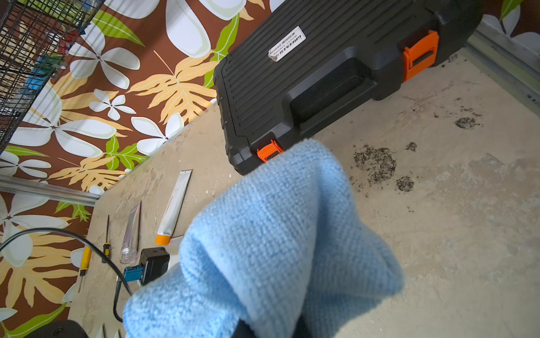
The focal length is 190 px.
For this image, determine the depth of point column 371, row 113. 29.5 cm
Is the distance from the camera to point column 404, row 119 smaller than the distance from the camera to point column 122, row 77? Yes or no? Yes
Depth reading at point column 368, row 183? 26.5 cm
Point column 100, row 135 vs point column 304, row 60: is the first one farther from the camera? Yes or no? Yes
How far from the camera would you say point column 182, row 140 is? 56.6 cm
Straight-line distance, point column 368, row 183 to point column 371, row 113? 10.6 cm
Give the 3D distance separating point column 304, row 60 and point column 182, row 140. 41.9 cm
